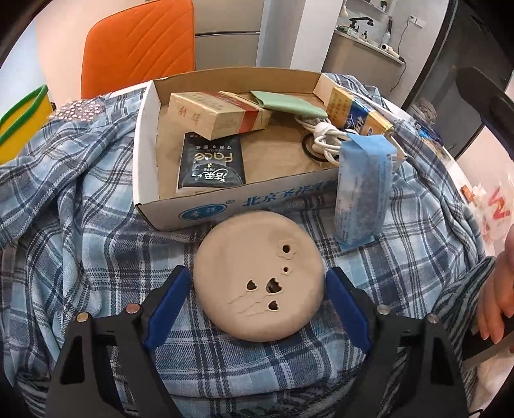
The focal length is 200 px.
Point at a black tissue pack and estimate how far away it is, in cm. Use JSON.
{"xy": [210, 164], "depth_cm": 13.5}
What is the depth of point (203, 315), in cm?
10.8
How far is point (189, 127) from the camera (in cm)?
13.3
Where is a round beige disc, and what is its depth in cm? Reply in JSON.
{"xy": [258, 276], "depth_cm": 10.5}
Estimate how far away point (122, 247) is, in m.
0.11
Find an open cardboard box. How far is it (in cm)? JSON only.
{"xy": [205, 209], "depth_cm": 11.9}
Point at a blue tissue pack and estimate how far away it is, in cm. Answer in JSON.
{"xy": [361, 190], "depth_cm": 11.2}
